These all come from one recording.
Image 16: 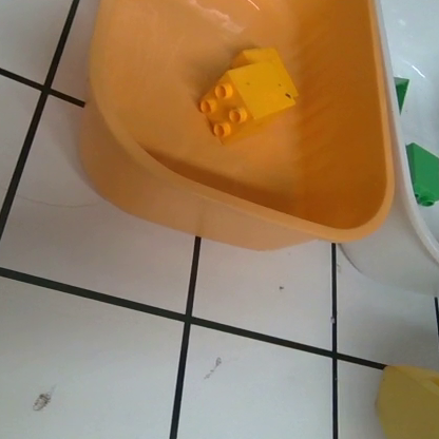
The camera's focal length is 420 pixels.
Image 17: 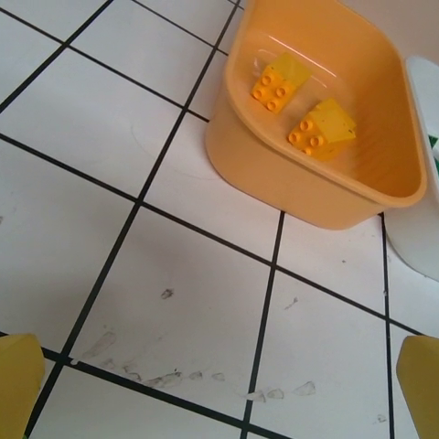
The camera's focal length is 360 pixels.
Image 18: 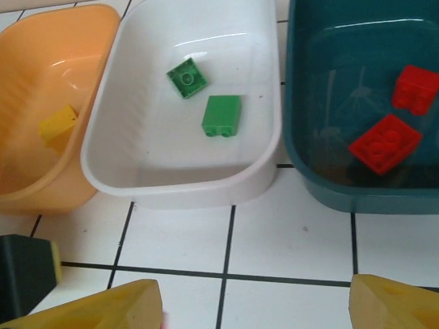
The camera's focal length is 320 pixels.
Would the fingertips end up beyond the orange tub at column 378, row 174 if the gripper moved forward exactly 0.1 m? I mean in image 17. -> no
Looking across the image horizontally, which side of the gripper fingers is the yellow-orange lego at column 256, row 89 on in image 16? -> right
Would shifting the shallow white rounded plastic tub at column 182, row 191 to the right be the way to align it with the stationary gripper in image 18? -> yes
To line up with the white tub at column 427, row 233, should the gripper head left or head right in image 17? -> right
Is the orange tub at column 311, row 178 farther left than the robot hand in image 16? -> no
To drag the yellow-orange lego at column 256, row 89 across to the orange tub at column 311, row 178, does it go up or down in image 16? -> down
